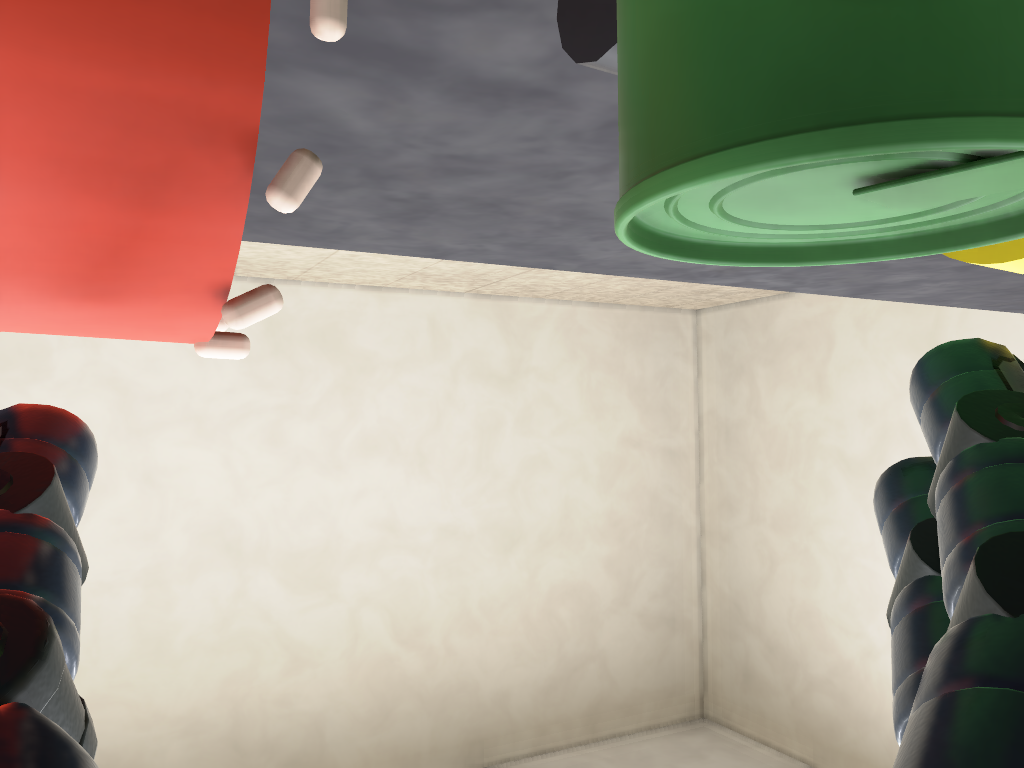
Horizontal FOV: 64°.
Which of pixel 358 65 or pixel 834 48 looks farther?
pixel 358 65

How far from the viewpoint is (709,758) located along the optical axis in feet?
19.152

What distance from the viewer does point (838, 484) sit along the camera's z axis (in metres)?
5.521

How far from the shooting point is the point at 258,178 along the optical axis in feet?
1.294

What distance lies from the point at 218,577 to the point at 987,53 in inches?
209.82

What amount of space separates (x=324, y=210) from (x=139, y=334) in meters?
0.323

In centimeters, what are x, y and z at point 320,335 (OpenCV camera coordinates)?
(-123.2, -31.2, 531.2)

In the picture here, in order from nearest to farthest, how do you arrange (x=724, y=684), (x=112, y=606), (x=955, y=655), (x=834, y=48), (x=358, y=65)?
(x=955, y=655) → (x=834, y=48) → (x=358, y=65) → (x=112, y=606) → (x=724, y=684)

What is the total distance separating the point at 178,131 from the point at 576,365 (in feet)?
20.128

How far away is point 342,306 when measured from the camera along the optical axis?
17.683ft

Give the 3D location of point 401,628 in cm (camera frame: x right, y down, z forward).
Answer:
(-73.3, 162.2, 548.0)

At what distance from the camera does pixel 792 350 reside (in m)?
5.890

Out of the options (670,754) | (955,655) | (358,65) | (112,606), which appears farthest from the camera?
(670,754)

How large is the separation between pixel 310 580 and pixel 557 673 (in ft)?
6.560

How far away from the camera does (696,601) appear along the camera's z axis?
666.6 cm

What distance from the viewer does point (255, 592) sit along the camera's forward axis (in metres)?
5.050

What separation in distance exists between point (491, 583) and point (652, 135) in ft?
19.302

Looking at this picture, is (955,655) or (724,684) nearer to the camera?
(955,655)

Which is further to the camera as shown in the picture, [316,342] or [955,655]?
[316,342]

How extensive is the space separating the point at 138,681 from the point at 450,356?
9.003 feet

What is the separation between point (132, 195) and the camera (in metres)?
0.117

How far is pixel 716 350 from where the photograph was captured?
6.582 m

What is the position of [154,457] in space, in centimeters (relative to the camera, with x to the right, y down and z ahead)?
(-208.5, 42.9, 481.7)
